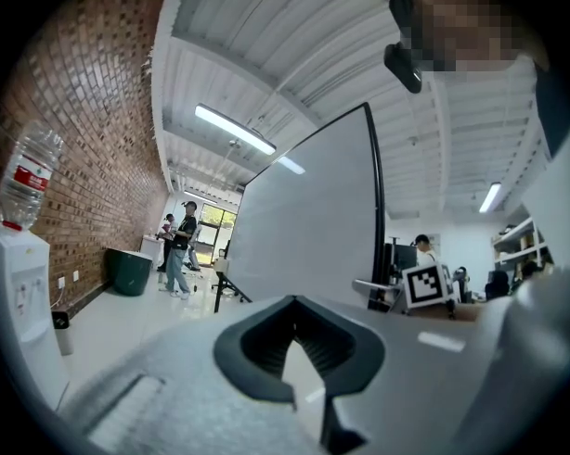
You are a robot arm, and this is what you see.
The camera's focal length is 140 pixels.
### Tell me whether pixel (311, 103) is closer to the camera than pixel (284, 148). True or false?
true

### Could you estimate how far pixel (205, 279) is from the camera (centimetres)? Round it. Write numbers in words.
three hundred twenty-two centimetres

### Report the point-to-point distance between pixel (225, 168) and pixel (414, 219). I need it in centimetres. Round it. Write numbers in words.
four hundred seventy-three centimetres

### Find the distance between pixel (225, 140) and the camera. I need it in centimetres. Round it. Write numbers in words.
one hundred ninety-eight centimetres

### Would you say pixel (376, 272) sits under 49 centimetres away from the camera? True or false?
true

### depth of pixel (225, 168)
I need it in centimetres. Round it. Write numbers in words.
two hundred seventy-five centimetres

